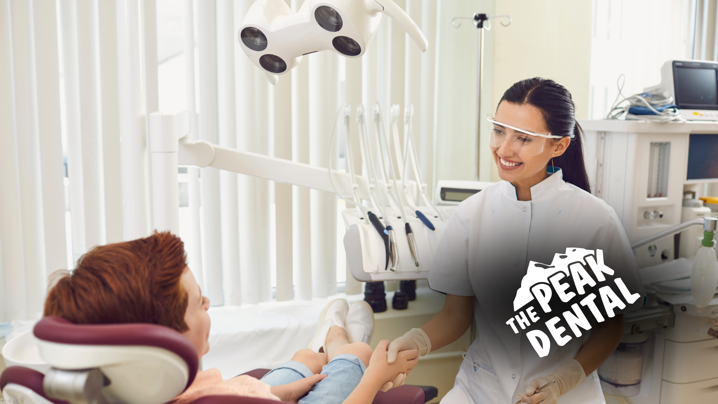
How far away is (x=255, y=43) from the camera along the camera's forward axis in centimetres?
95

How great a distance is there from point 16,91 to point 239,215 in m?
0.92

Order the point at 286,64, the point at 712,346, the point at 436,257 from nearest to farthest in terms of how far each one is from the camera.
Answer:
the point at 286,64
the point at 436,257
the point at 712,346

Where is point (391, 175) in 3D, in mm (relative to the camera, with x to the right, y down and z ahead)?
(145, -120, 2086)

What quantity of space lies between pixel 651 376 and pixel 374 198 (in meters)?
1.20

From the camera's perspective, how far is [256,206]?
6.57ft

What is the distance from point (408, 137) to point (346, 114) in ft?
0.77

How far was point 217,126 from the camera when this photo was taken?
1919 millimetres

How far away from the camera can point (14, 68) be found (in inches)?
65.4

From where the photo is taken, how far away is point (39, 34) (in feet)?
5.47

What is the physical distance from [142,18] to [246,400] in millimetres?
1632

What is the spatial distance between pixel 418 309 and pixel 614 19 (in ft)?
5.91

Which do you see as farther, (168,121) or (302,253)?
(302,253)

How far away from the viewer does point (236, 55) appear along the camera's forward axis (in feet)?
6.26

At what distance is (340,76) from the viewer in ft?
6.76

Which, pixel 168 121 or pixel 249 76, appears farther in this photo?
pixel 249 76

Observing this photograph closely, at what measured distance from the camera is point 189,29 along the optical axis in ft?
6.02

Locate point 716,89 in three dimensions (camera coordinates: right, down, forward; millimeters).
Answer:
(1451, -456, 1888)

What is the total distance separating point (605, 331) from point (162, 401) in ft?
3.06

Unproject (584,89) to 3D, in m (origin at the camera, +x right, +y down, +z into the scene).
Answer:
(1.01, -0.50, 2.08)

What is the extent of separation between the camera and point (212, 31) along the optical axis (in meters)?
1.85

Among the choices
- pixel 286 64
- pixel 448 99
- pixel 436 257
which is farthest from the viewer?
pixel 448 99

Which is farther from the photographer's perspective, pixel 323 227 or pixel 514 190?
pixel 323 227
